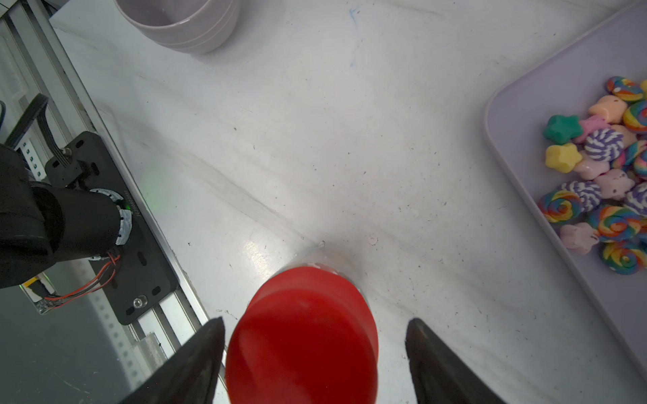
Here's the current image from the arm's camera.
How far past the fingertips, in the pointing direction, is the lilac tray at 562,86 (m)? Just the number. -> 0.163
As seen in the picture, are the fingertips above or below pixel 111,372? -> Above
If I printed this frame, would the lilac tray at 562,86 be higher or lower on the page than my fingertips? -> Higher
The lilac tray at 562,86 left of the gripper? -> Nope
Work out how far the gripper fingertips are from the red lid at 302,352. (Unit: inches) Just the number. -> 0.4
